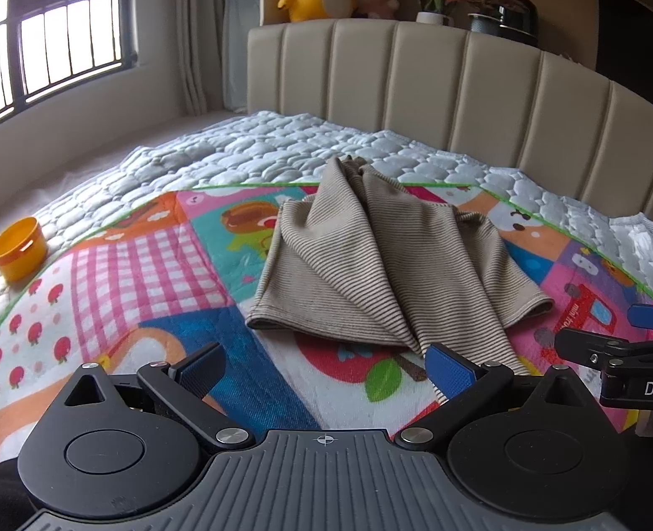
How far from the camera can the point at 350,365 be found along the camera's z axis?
274 millimetres

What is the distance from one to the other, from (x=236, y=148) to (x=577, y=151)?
824mm

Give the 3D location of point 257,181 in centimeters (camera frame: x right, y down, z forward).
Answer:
(-12.6, -15.4, 55.4)

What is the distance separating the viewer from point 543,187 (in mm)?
617

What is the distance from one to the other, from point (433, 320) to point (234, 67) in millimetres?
1712

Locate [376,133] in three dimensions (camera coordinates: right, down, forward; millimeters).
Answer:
(132, -348, 771)

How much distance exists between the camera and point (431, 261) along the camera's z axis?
1.188ft

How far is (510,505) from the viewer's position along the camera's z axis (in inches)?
1.38

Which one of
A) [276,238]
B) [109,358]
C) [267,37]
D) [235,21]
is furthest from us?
[235,21]

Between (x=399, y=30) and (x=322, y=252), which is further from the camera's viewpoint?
(x=399, y=30)

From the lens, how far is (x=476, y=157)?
2.272 feet

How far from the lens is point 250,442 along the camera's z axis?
6.0cm

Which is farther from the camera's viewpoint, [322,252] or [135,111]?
[135,111]

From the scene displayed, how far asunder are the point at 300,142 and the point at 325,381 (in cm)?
61.3

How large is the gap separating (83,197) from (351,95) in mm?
752

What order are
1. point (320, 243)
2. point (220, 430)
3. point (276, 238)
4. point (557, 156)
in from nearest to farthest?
point (220, 430) < point (320, 243) < point (276, 238) < point (557, 156)

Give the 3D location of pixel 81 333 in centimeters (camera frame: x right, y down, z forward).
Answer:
(-26.8, 7.4, 25.9)

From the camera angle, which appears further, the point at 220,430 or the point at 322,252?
the point at 322,252

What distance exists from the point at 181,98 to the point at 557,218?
6.024ft

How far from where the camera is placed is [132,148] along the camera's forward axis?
44.74 inches

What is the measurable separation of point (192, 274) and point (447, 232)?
32.5cm

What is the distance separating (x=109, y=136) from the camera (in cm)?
126.2

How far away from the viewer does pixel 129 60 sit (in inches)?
46.31
